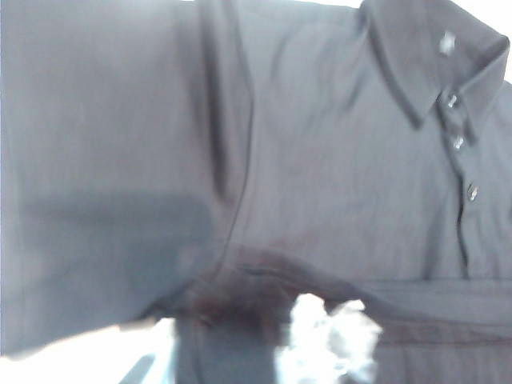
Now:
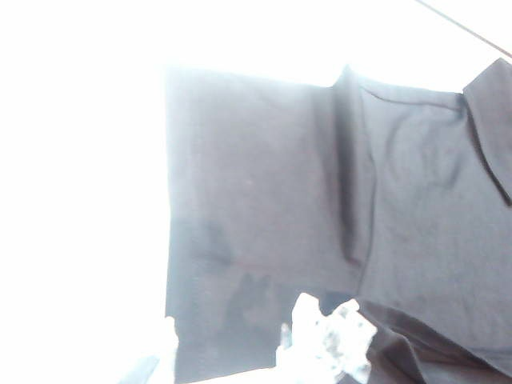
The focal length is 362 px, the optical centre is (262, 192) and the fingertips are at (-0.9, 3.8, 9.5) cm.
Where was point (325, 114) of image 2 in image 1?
[189, 31]
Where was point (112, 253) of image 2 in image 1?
out of view
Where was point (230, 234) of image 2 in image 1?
[53, 179]
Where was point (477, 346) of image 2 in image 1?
[377, 279]
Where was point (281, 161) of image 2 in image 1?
[129, 88]
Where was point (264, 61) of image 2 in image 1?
out of view
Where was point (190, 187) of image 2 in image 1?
out of view
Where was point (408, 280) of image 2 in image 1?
[297, 216]
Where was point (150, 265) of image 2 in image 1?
out of view
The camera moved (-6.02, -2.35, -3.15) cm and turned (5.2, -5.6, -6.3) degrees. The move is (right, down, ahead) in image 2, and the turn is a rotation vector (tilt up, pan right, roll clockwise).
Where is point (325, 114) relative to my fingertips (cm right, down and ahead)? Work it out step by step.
Match in image 1: (189, 31)
Lens distortion: small
Corrected for the turn = (189, 31) rotated by (-5.2, 5.6, 6.3) degrees = (242, 66)
Shift in x = 242 - 325 = -83 px
Pixels from centre = 242 - 262 = -20 px
Depth = (focal length × move right - pixels from centre × move ahead) / shift = (362 × (-6.02) - (-20) × (-3.15)) / (-83) = (-2179.24 - 63) / (-83) = -2242.24 / (-83) = 27.0 cm
Right of the camera = (x - centre x) × depth / focal length = (325 - 262) × 27.0 / 362 = 4.7 cm
Down from the camera = (y - centre y) × depth / focal length = (114 - 192) × 27.0 / 362 = -5.8 cm
Offset = (right, down, depth) - fingertips = (4.7, -5.8, 27.0) - (-0.9, 3.8, 9.5) = (5.6, -9.6, 17.5) cm
Is that point where the fingertips would close? no
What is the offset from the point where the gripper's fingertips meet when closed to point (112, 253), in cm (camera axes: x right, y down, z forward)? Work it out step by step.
Match in image 1: out of view, so can't triangulate
Depth by eye ≈ 17.8 cm
Right of the camera = (x - centre x) × depth / focal length = (112 - 262) × 17.8 / 362 = -7.4 cm
Down from the camera = (y - centre y) × depth / focal length = (253 - 192) × 17.8 / 362 = 3.0 cm
Offset = (right, down, depth) - fingertips = (-7.4, 3.0, 17.8) - (-0.9, 3.8, 9.5) = (-6.5, -0.8, 8.3) cm
Is that point where the fingertips would close? no
